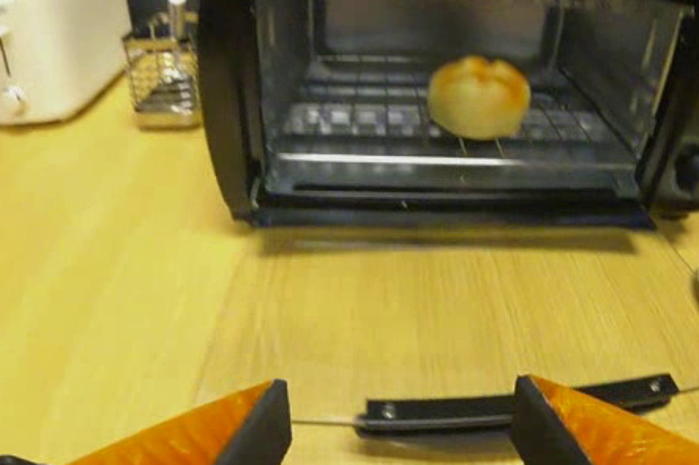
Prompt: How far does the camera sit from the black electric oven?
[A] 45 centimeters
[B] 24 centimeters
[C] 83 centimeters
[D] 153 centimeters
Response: A

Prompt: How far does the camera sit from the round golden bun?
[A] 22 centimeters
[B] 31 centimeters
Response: B

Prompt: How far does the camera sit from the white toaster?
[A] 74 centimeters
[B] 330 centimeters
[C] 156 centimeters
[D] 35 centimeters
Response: D

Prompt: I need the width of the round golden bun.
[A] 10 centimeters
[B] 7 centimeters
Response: B

